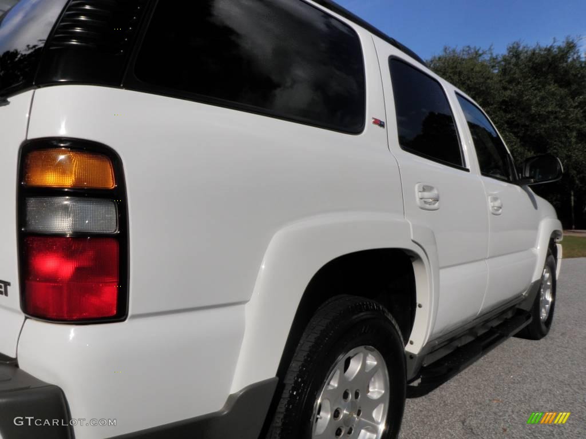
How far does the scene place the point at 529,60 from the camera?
67.0 ft

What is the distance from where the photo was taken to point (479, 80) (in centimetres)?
1855

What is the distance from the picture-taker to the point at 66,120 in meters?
1.18

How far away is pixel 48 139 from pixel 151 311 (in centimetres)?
50

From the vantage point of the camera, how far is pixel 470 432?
258 cm

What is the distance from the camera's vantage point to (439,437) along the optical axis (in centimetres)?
254

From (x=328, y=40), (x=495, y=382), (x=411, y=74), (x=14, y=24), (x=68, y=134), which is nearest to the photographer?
(x=68, y=134)

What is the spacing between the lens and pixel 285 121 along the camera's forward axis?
1670mm

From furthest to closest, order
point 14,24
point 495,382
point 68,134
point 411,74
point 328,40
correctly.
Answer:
point 495,382, point 411,74, point 328,40, point 14,24, point 68,134

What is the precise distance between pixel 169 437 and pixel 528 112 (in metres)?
21.2

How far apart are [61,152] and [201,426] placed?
0.82 meters

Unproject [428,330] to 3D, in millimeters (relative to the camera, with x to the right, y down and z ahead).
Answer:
(645, 526, 2273)

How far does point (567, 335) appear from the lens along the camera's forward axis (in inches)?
181

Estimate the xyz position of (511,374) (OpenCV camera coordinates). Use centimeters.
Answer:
(159, 113, 349)

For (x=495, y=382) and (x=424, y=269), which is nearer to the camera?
(x=424, y=269)

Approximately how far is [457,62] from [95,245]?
20.7 metres

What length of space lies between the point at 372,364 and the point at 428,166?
103 centimetres

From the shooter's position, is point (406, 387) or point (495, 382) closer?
point (406, 387)

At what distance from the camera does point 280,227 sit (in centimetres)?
151

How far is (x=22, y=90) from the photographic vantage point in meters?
1.29

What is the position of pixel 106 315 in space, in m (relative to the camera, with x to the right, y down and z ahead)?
(-0.47, 0.24, 1.19)

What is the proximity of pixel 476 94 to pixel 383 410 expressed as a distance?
747 inches

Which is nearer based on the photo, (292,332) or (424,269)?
(292,332)
